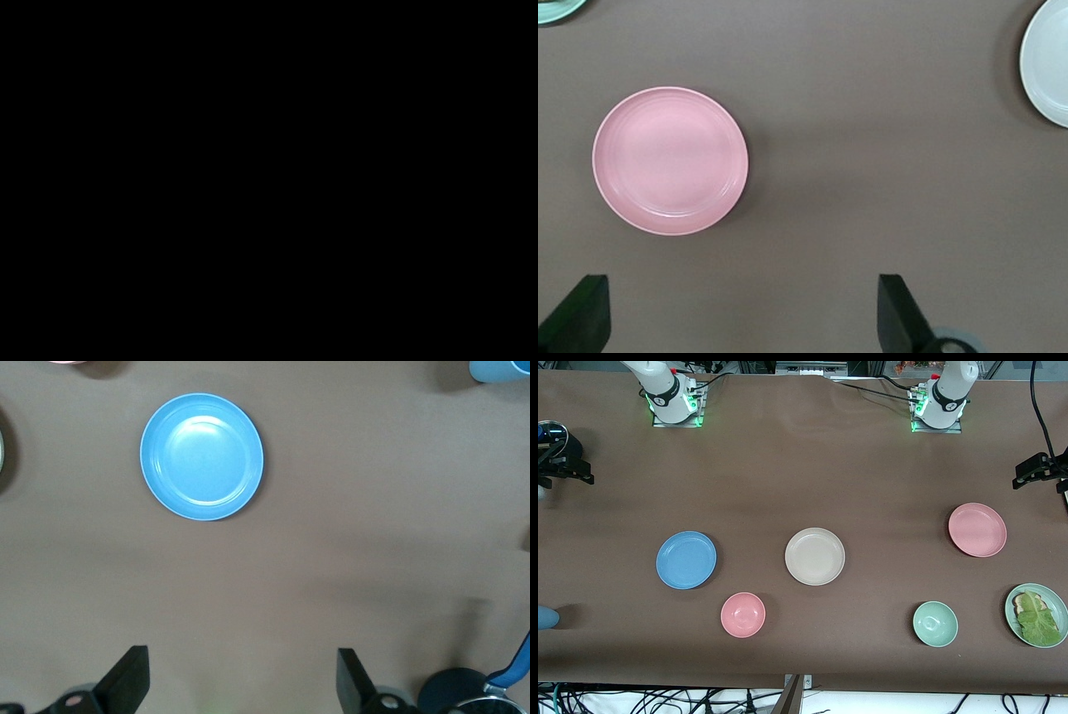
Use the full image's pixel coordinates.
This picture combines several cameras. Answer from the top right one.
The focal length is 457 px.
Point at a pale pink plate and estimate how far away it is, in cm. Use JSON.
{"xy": [672, 161], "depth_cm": 60.4}
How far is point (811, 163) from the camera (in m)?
0.615
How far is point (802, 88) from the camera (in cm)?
59.8
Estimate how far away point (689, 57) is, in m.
0.586
